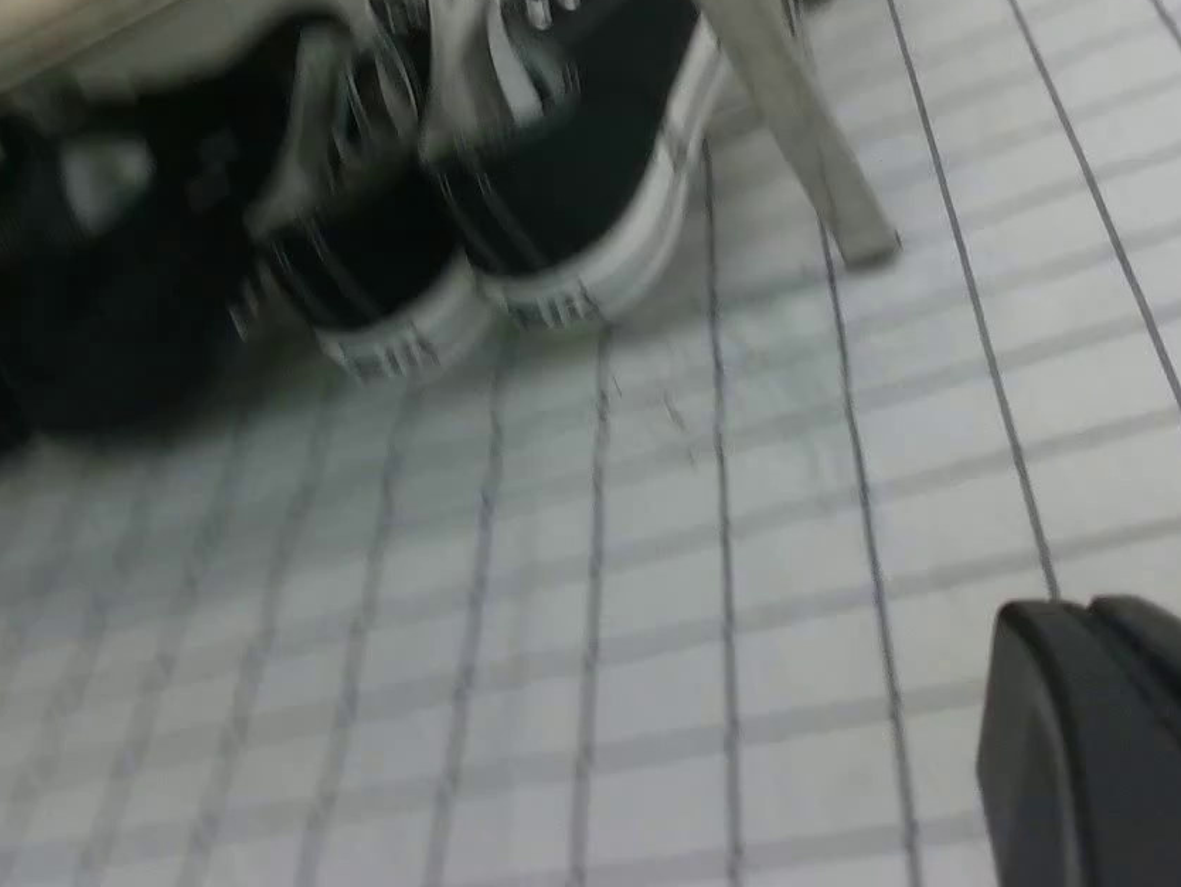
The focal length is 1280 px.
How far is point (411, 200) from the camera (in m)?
0.46
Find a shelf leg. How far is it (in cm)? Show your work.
Pixel: (769, 81)
Opposite edges: (735, 76), (798, 38)
Apparent span = √((798 − 735)² + (76 − 38)²) = 74 px
Real span ≈ 2.2 cm
Depth = focal length × real span / apparent span = 1280 × 2.2 / 74 = 38.1 cm
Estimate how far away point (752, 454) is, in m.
0.42
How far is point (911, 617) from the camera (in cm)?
35.7
